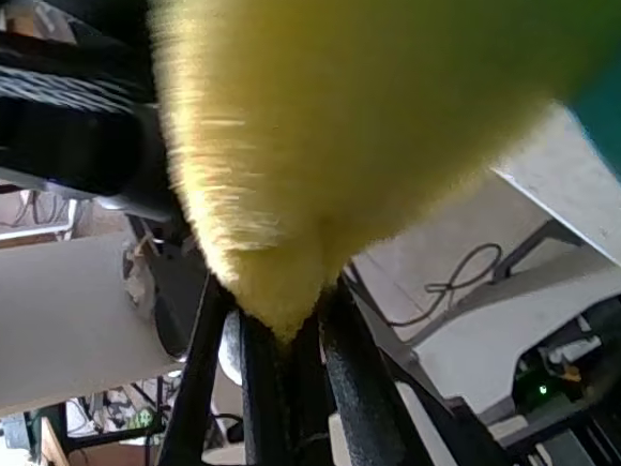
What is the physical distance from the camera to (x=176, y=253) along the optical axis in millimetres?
582

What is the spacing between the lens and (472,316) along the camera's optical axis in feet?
3.809

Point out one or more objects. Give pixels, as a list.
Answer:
- sponge (333, 81)

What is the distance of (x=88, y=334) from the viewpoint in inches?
71.90

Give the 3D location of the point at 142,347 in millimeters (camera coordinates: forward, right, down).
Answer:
(1901, -479, 324)

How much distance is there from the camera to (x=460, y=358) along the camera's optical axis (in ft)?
3.952

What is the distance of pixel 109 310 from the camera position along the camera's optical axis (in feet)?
6.299

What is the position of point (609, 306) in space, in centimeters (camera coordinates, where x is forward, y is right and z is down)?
(101.3, 40.6, 10.4)

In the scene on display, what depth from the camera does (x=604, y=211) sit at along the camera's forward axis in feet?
1.075

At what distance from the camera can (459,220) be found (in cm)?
123.2

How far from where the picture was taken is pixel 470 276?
1195mm
